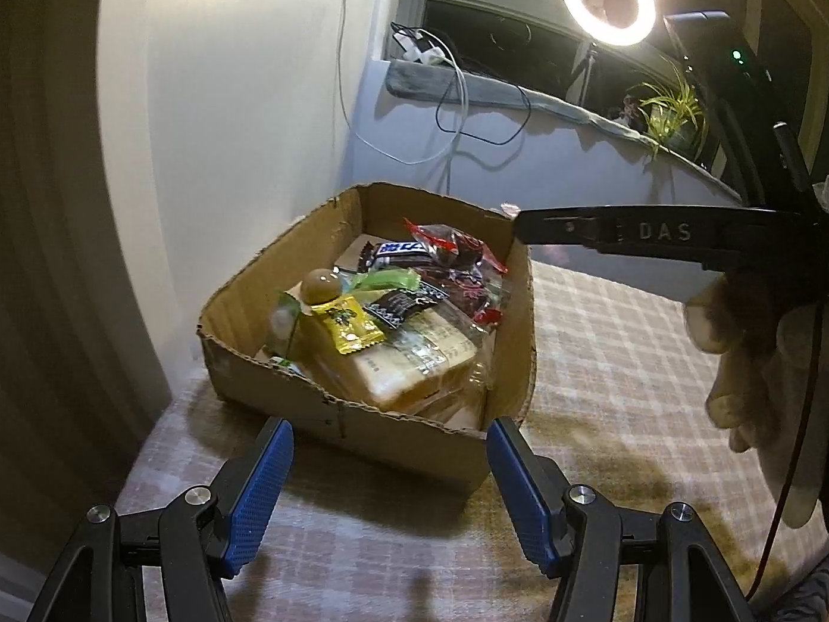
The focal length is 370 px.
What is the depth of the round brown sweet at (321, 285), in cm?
23.8
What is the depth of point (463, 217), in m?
0.34
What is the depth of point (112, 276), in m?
0.14
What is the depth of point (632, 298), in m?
0.39
